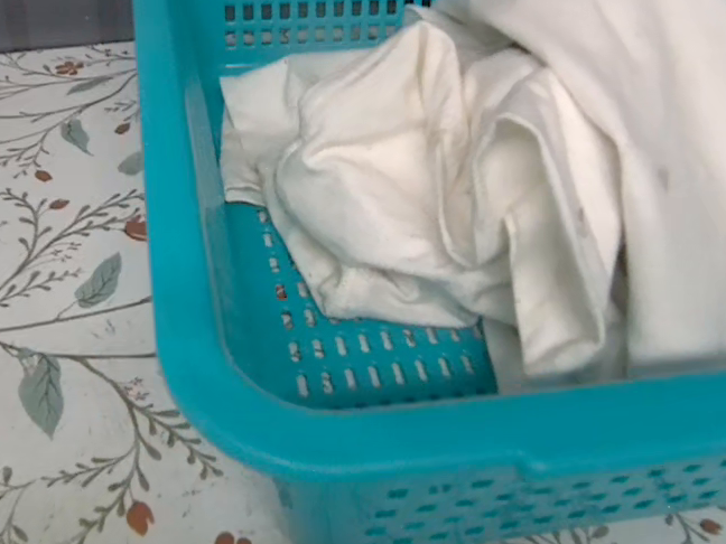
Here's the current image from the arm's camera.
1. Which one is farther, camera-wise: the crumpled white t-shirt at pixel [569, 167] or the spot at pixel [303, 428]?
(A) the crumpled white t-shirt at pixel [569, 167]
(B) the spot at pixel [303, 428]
A
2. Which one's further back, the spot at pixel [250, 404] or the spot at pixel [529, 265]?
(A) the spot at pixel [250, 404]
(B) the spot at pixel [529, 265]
B
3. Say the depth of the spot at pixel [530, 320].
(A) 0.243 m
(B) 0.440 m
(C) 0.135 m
A
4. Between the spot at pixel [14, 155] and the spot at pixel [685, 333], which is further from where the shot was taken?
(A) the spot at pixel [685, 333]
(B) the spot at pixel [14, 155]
B
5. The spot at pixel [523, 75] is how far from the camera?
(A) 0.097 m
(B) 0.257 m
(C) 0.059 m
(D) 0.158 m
B
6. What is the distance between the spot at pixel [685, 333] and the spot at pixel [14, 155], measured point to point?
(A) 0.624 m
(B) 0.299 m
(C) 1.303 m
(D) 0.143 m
B
